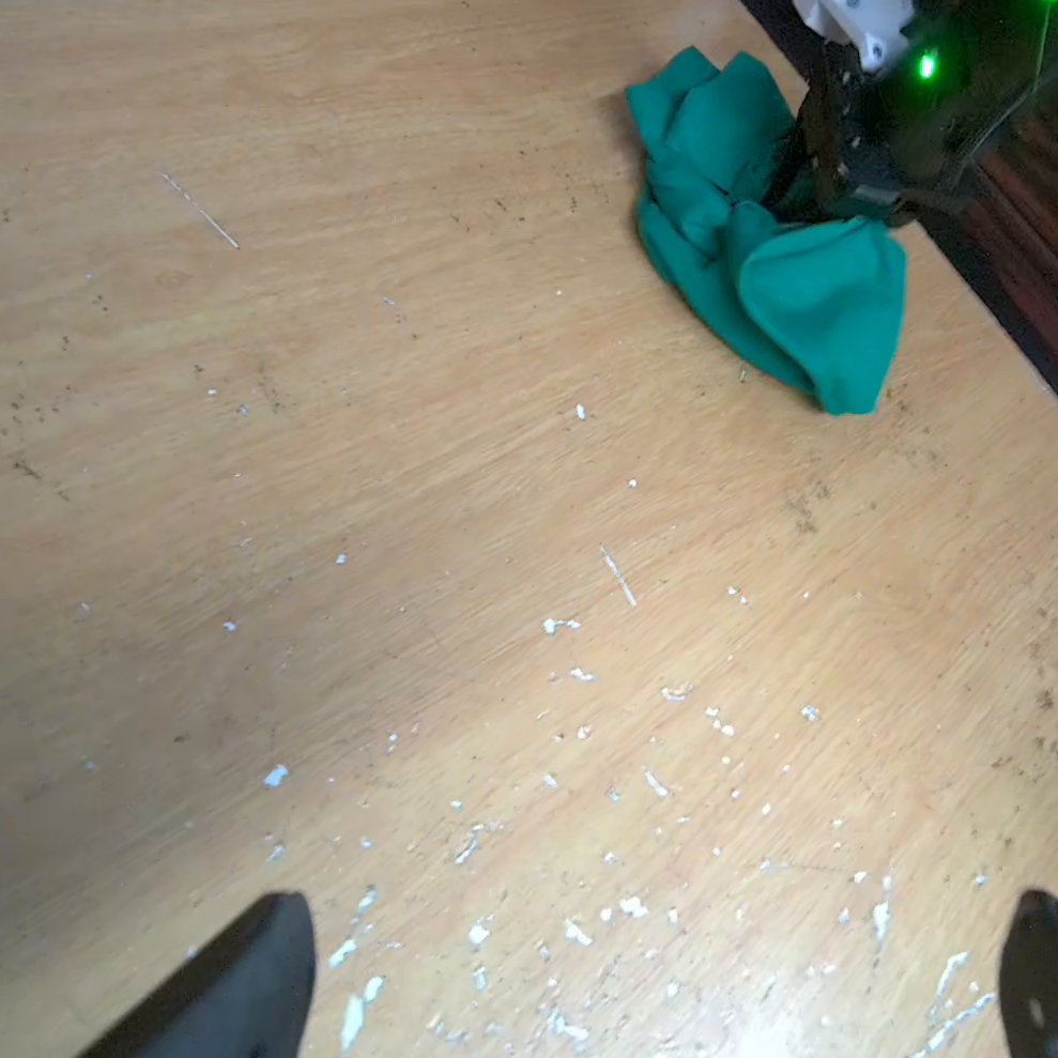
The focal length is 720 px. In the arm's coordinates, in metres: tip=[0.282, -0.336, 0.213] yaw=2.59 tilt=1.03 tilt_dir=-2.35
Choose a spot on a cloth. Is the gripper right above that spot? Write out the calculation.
Cloth: pixel (788, 284)
Where the gripper would land: (416, 951)
Offset right in the picture ≈ 0.162 m
Offset up in the picture ≈ 0.312 m
Picture right, in the arm's axes = (cos(yaw), sin(yaw)) = (cos(2.59), sin(2.59)) = (-0.852, 0.524)
Picture up, in the arm's axes = (-sin(yaw), cos(yaw)) = (-0.524, -0.852)
Move = offset right × picture right + offset up × picture up = 0.162 × (-0.852, 0.524) + 0.312 × (-0.524, -0.852) = (-0.302, -0.181) m
Target = tip + move = (0.282, -0.336) + (-0.302, -0.181) = (-0.020, -0.517) m
Distance to move = √((-0.302)² + (-0.181)²) = 0.352 m
Lined up (within 0.02 m)? 0.352 ≥ 0.02, so no
